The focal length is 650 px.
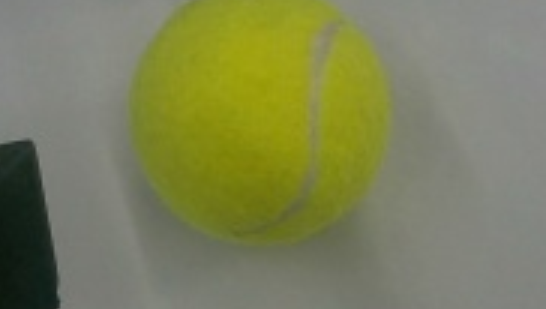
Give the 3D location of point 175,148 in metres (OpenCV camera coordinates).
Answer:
(-0.021, -0.001, 0.148)

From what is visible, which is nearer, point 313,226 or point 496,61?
point 313,226

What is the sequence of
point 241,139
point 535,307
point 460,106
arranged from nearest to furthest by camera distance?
point 241,139 < point 535,307 < point 460,106

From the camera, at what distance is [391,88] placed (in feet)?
0.695

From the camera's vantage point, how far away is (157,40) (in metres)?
0.158

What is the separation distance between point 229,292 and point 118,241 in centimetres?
3.6

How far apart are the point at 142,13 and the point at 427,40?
0.097m

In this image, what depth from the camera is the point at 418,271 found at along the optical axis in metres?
0.186

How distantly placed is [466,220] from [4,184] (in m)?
0.144

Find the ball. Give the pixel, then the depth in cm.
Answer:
(265,109), 14.1 cm

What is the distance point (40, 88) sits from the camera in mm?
217

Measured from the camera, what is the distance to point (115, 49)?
0.729ft

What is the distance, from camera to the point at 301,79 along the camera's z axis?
0.469ft

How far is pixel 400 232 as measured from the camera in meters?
0.191

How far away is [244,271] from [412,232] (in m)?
0.051

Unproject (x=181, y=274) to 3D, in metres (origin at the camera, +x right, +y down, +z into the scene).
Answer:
(-0.026, 0.035, 0.189)

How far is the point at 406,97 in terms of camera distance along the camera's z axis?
21.0cm

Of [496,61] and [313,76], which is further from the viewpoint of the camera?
[496,61]
